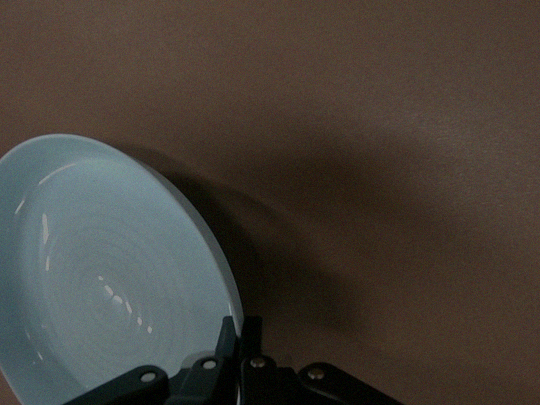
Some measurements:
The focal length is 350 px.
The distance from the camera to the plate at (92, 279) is 197 mm.
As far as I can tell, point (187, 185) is 195 mm from the camera.
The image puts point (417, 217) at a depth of 164 mm.
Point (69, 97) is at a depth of 210 mm.
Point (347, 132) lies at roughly 168 mm from the camera.
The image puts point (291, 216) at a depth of 181 mm.
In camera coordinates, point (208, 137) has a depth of 188 mm.
